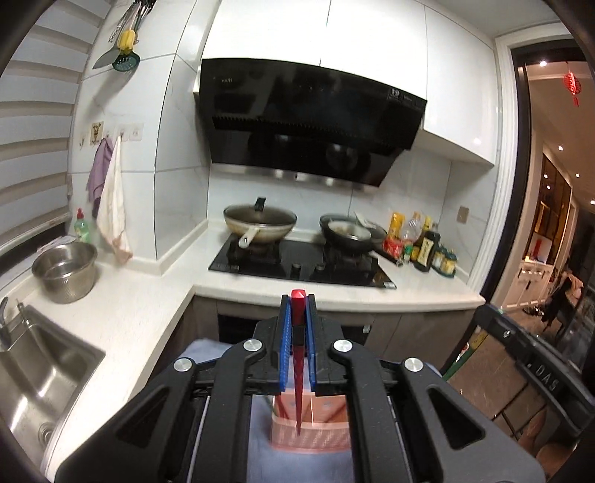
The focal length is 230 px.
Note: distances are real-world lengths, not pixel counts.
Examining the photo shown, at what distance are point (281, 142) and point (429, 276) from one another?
3.256ft

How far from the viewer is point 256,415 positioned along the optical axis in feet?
1.186

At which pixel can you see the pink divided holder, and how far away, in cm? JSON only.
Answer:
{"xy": [311, 427], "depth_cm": 24.4}

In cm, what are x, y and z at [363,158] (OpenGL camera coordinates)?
(31.4, 39.6, -100.9)

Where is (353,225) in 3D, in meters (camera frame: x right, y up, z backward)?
(0.272, 0.079, -1.107)

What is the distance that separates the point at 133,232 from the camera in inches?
24.97

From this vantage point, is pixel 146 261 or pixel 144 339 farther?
pixel 146 261

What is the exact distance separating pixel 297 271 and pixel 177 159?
63.0 cm

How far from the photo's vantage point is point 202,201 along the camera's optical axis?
1102mm

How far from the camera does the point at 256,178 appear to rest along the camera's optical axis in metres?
1.167

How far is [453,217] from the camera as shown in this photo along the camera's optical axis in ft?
3.830

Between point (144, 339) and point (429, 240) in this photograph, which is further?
point (429, 240)

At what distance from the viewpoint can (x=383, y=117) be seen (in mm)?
752

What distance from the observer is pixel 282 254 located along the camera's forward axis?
3.393 ft

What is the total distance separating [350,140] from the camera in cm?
91.9

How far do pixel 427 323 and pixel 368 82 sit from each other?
1015 mm

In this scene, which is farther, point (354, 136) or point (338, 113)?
point (354, 136)

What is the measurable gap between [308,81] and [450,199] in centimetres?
111.2
